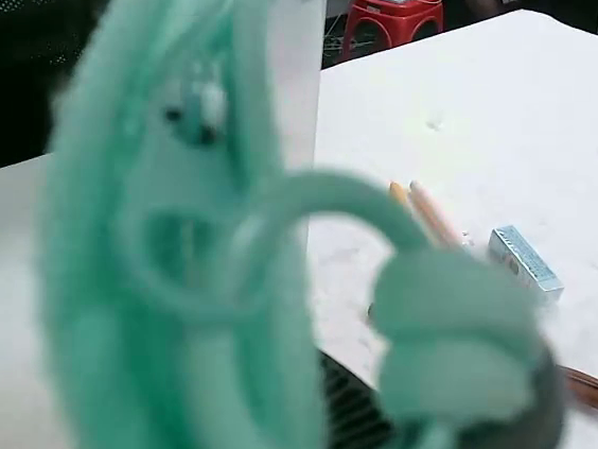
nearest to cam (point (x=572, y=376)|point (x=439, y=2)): point (x=572, y=376)
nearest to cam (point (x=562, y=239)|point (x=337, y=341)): point (x=337, y=341)
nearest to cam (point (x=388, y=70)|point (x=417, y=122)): point (x=417, y=122)
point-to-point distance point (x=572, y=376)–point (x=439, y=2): 1.55m
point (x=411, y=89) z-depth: 0.53m
